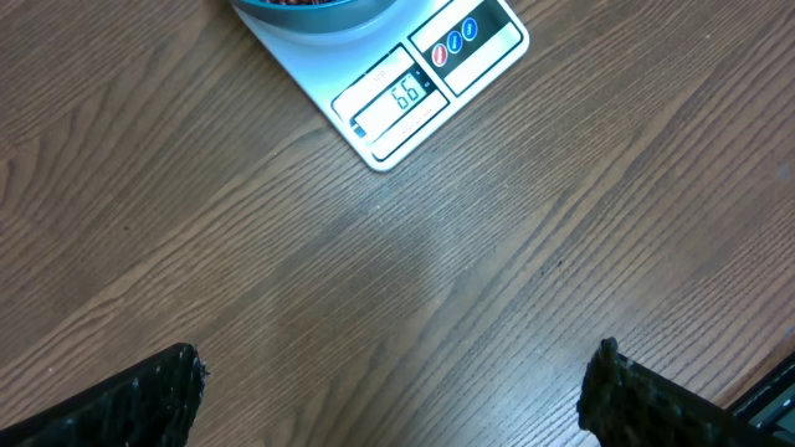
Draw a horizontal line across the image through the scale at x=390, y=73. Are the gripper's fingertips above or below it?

In the image, the gripper's fingertips are below the scale at x=390, y=73.

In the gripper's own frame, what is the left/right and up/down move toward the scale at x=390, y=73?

You'd move 0.006m to the left and 0.042m up.

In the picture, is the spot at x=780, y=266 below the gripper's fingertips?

No.

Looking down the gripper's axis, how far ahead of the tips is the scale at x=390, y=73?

0.233m along the approach axis.

